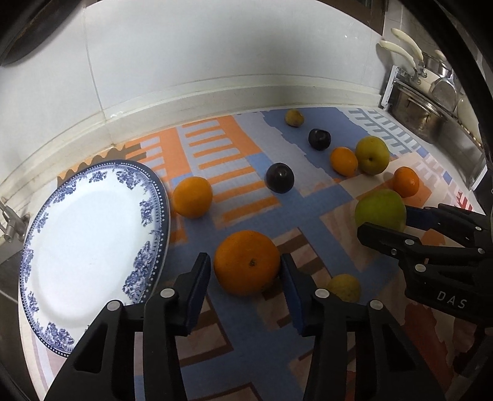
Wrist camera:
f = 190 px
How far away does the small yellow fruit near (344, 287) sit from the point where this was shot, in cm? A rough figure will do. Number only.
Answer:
10
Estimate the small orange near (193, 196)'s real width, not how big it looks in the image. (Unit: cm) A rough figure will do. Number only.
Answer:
3
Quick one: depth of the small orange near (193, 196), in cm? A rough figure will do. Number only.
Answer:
14
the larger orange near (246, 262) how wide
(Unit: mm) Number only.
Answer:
40
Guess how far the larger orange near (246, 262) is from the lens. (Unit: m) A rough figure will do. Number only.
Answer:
0.10
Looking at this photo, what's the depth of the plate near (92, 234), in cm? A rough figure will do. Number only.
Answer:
14
